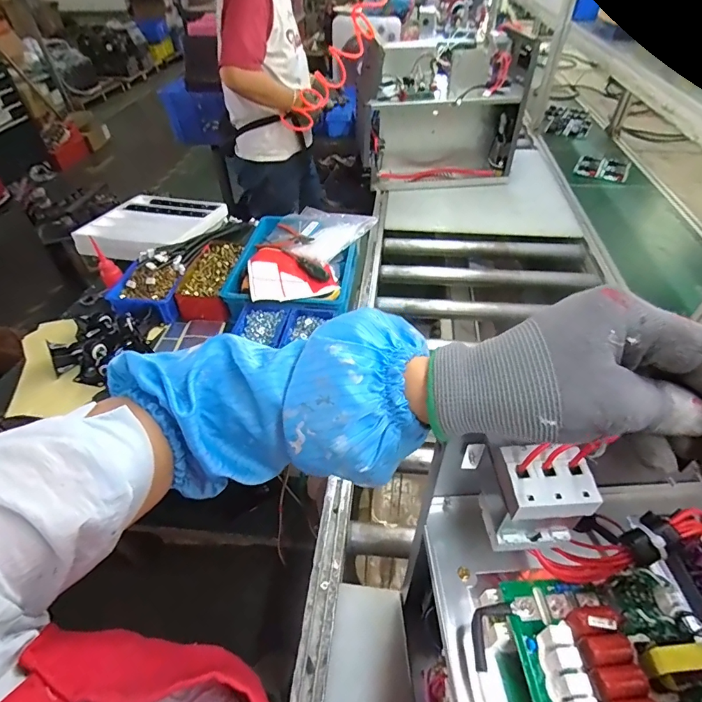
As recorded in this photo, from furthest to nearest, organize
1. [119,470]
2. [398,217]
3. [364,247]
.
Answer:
[398,217] > [364,247] > [119,470]

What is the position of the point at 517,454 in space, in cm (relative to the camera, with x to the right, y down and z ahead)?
(11.2, 7.0, 28.8)

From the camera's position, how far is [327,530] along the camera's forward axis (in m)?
0.668

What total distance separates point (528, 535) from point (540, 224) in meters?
1.275

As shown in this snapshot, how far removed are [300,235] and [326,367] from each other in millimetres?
952

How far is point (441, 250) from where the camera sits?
4.321 ft

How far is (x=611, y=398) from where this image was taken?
0.602ft

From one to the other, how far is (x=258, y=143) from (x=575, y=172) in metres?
1.186

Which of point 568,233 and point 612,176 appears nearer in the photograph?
point 568,233

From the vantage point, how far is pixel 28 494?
0.194m

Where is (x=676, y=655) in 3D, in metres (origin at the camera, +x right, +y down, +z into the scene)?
(0.200, 0.187, 0.261)

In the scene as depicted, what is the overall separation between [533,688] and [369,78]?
151.9 cm

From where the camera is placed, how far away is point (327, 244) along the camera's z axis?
108.1cm

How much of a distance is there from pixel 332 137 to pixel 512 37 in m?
0.756

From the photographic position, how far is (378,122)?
1.478m

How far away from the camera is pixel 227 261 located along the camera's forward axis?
1.100 m

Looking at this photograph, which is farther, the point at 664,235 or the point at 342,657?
the point at 664,235

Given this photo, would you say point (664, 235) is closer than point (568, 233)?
No

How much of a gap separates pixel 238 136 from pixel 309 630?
146.4 cm

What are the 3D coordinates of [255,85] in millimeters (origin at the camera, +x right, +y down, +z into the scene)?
(-284, -791, 1266)

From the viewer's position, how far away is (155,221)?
121.1cm

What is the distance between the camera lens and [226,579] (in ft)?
3.932

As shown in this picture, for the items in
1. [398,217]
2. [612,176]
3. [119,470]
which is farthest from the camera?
[612,176]
